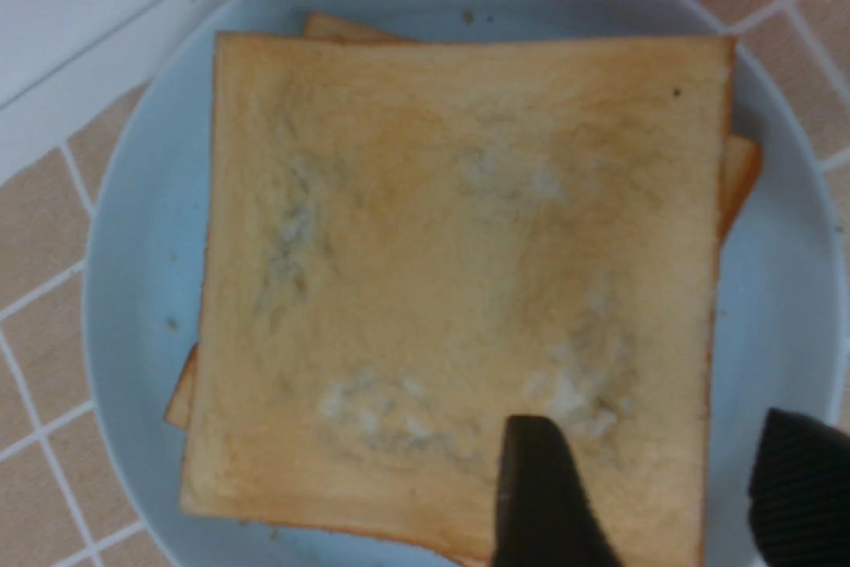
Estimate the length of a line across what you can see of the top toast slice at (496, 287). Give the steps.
Physical size ≈ 11.3 cm
Endpoints: (206, 249), (713, 317)
Size in the image = √((713 − 206)² + (317 − 249)²) = 512 px
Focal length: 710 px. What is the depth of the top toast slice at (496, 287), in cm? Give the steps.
Depth = focal length × physical size ÷ size in the image = 710 × 11.3 ÷ 512 = 15.7 cm
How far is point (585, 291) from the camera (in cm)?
15.2
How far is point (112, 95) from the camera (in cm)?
22.3
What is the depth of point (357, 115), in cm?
16.5
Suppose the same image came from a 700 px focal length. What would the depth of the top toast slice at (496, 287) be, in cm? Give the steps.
Depth = focal length × physical size ÷ size in the image = 700 × 11.3 ÷ 512 = 15.4 cm
